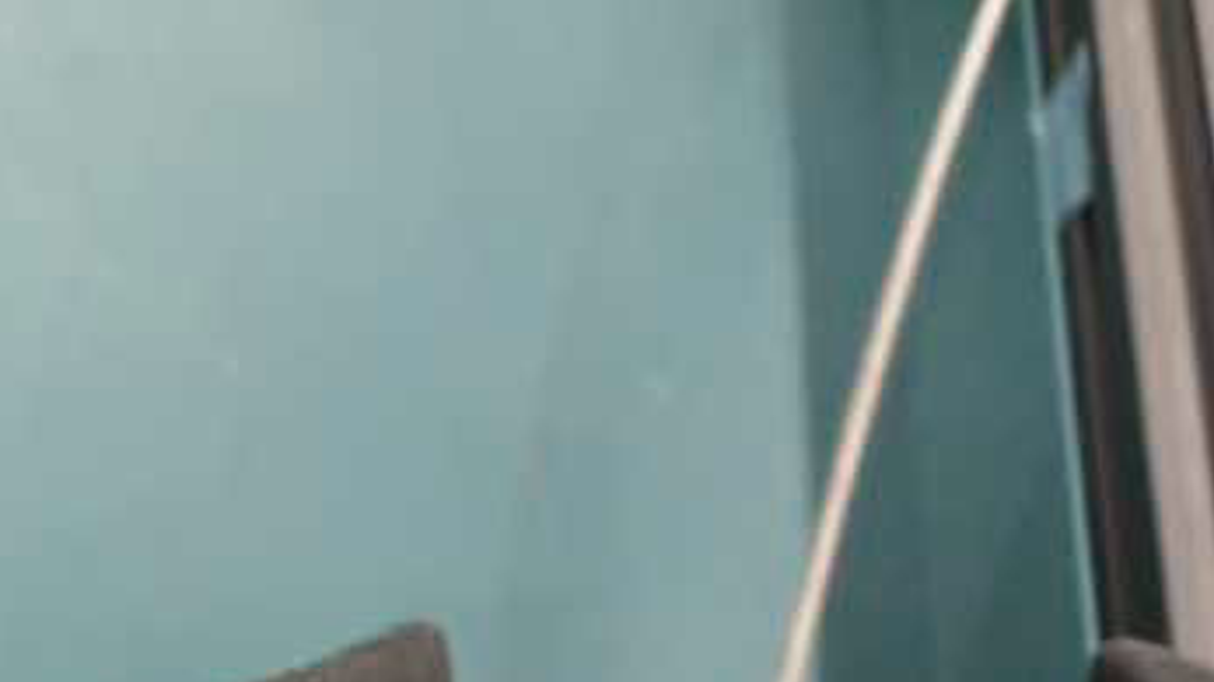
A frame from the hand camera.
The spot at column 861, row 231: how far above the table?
0 millimeters
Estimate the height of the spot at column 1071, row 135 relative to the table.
26 millimeters
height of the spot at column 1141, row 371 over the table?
37 millimeters
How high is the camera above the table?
224 millimeters
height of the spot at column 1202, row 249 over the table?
36 millimeters
